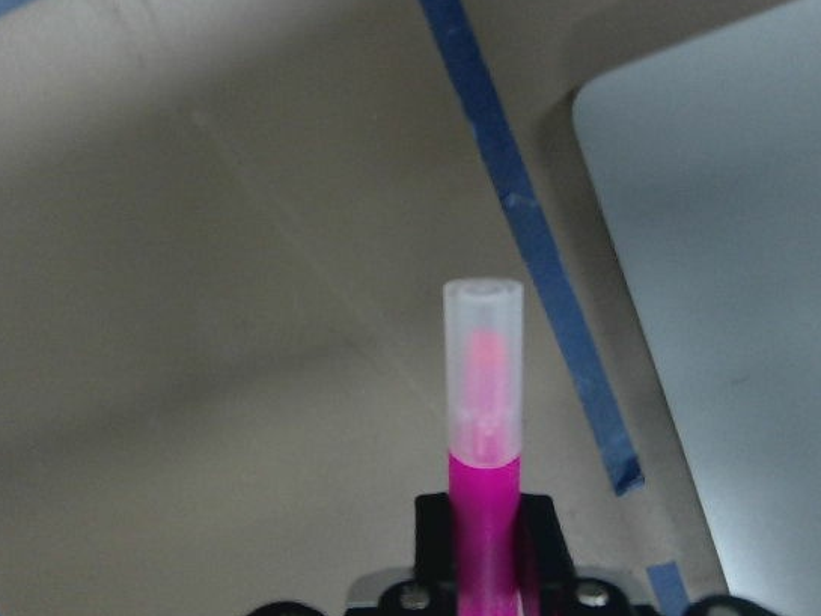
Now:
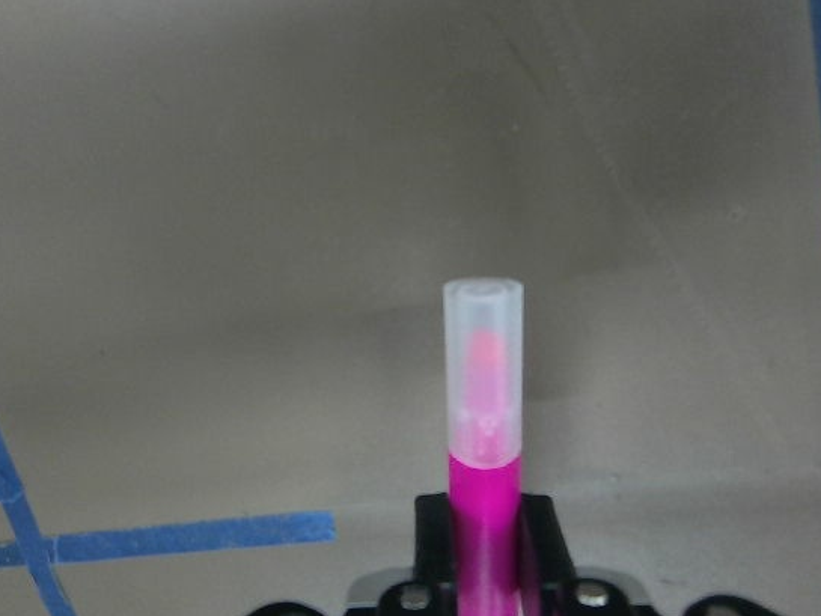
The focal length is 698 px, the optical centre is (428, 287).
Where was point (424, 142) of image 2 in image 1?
[302, 407]
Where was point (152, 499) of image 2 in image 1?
out of view
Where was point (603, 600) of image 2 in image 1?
on the gripper
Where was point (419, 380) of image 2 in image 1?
[334, 560]
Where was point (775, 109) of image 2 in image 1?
[533, 358]
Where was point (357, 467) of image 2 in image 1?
out of view
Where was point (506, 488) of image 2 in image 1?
moved
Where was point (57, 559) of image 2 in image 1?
out of view
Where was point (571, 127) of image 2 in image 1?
[402, 385]
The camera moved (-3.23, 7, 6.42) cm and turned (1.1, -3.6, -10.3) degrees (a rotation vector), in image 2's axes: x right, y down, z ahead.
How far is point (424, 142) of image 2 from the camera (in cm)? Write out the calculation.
Same point in image 1: (302, 407)
Lens distortion: small
Without the rotation = (302, 407) rotated by (-1.1, 3.6, 10.3) degrees = (326, 399)
Disparity in y = 399 - 142 = 257 px
Pixels from centre = 399 - 287 = 112 px
Depth = (focal length · move down - pixels from centre · move ahead) / disparity = (698 · 7 - 112 · 6.42) / 257 = (4886 - 719.04) / 257 = 4166.96 / 257 = 16.2 cm
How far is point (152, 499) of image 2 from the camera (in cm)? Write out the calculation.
Same point in image 1: out of view, so can't triangulate
Depth by eye ≈ 20.7 cm
